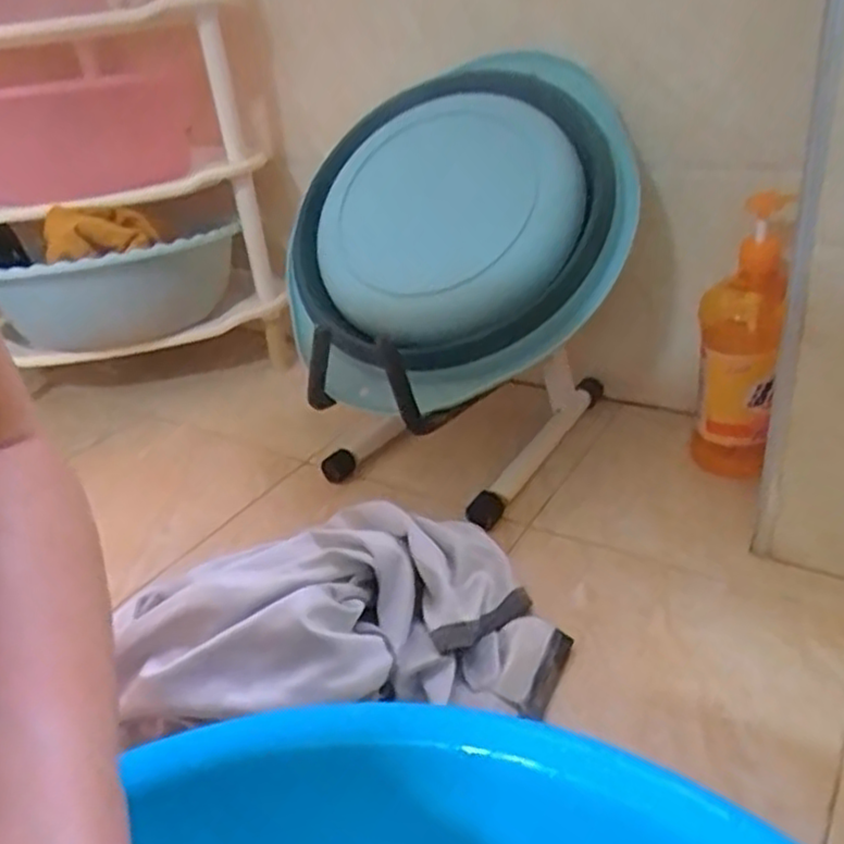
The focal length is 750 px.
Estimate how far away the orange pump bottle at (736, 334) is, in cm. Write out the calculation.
Endpoints: (760, 191), (718, 474)
Real size ≈ 28.4 cm
Apparent size = √((760 - 718)² + (474 - 191)²) = 286 px
Depth = focal length × real size / apparent size = 750 × 28.4 / 286 = 74.5 cm
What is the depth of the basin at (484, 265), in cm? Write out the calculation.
Endpoints: (463, 64), (463, 410)
Real size ≈ 36.8 cm
Apparent size = 410 - 64 = 346 px
Depth = focal length × real size / apparent size = 750 × 36.8 / 346 = 79.8 cm
